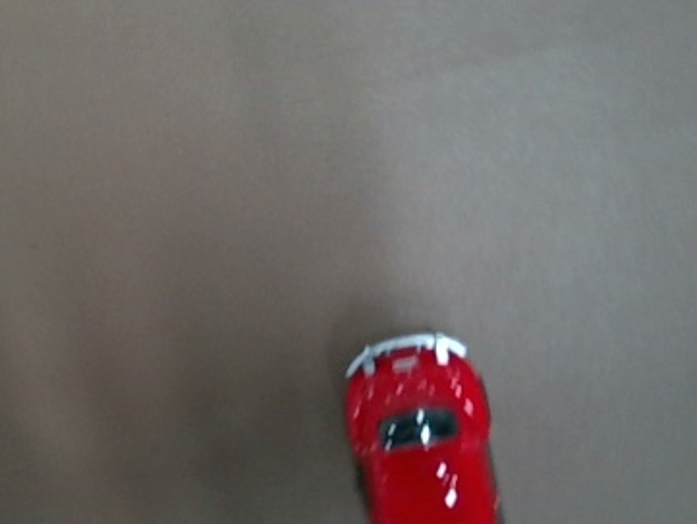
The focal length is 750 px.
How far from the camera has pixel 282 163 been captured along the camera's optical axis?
25.6 centimetres

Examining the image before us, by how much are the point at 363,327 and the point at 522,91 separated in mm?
92

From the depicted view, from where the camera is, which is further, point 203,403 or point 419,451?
point 203,403

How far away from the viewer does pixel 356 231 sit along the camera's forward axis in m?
0.26

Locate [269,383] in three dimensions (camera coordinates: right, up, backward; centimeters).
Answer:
(-2.8, -4.3, -26.1)

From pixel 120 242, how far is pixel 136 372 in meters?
0.05

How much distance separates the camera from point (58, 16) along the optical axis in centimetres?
25.5

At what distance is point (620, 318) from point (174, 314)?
0.15 meters

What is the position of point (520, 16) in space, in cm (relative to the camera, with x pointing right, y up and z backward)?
(5.3, 7.7, -25.2)

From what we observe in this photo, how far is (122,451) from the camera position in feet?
0.87

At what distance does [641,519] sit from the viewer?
0.857ft

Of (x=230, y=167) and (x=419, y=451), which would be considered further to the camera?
(x=230, y=167)

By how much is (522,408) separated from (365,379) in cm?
5.6

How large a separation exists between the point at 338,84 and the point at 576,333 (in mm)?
114

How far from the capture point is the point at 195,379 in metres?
0.26

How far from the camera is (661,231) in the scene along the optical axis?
255 millimetres

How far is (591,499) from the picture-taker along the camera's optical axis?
261 millimetres

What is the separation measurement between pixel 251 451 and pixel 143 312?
0.06m

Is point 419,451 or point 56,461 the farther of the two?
point 56,461

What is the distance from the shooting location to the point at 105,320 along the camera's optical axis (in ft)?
0.86

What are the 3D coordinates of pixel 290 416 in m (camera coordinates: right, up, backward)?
(-0.021, -0.055, -0.262)
